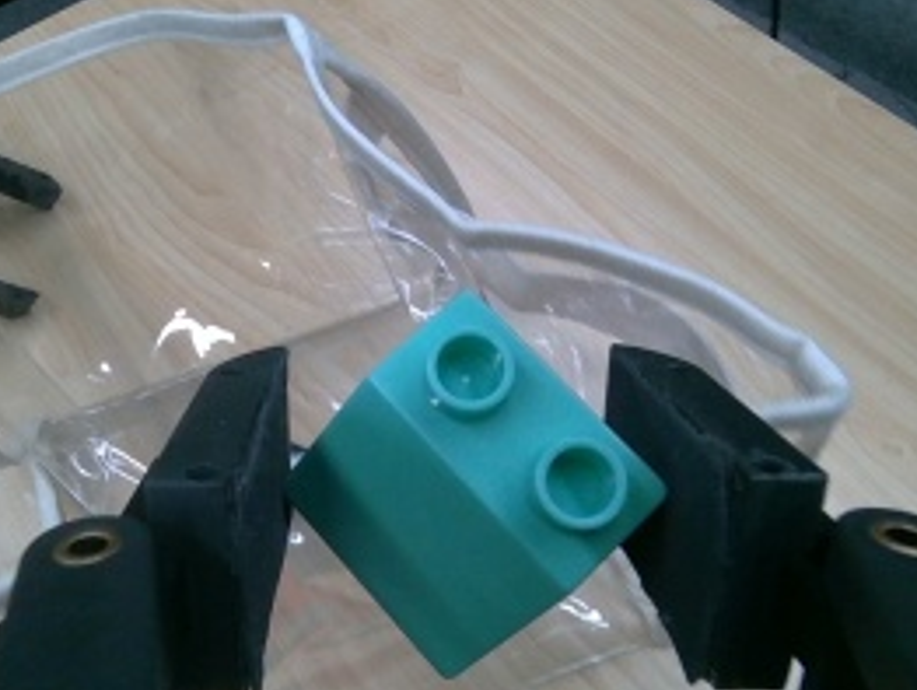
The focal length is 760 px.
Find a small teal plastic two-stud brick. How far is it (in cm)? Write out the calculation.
Position in the image: (470, 488)
Opposite edges: (366, 587), (566, 387)
Size in the image = √((566 − 366)² + (587 − 387)²) = 283 px
True size ≈ 3.2 cm
Depth = focal length × true size / size in the image = 760 × 3.2 / 283 = 8.6 cm
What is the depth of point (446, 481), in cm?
7.9
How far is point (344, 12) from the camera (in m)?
0.521
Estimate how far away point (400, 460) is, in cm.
8.1
